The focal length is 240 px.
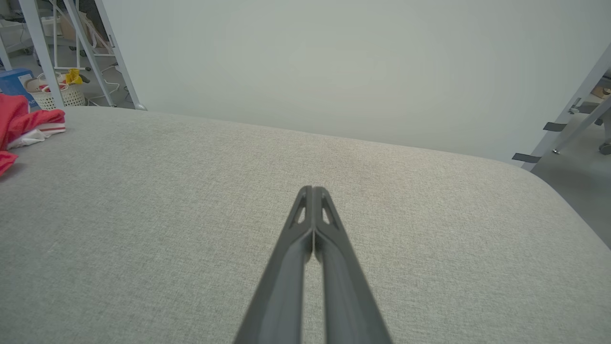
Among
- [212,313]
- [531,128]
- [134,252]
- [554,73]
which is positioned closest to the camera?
[212,313]

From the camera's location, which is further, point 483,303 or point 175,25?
point 175,25

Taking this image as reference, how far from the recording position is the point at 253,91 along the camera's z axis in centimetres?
64.8

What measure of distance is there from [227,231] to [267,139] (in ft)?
0.67

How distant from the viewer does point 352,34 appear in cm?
50.8

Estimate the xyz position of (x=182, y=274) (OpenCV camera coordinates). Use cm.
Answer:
(-11.3, 9.6, 21.5)

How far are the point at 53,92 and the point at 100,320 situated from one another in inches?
51.19

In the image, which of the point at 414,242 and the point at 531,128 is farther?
the point at 531,128

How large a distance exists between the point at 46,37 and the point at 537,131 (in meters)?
3.29

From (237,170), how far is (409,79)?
44.7 centimetres

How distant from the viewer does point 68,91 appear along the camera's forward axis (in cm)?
115.0

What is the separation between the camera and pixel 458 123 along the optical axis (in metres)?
0.57

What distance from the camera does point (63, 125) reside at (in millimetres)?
395

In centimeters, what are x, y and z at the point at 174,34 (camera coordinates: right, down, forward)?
(-33.9, -35.9, 60.1)

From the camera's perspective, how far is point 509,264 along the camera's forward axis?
0.798ft

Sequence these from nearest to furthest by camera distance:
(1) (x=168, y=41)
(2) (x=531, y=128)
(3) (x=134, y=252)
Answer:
(3) (x=134, y=252), (2) (x=531, y=128), (1) (x=168, y=41)

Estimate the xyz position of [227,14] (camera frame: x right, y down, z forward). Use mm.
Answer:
(-181, -369, 542)

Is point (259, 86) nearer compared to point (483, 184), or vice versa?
point (483, 184)

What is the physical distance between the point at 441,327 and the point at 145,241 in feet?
0.95

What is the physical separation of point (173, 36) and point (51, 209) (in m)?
0.53

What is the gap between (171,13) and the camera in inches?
22.49

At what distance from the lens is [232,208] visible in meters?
0.28

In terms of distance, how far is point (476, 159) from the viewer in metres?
0.43
